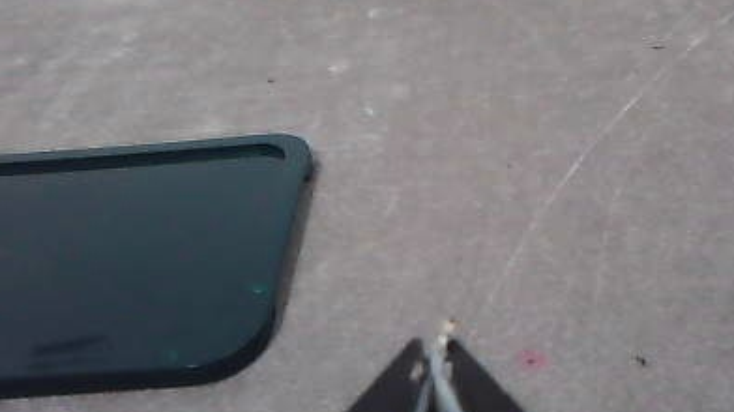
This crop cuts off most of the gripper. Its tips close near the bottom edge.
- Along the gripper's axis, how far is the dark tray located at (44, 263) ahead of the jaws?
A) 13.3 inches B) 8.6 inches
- B
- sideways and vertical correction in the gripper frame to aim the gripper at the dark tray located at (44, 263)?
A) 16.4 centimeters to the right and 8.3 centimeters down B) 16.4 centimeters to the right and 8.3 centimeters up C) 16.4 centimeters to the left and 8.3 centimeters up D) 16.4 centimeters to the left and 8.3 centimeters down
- D
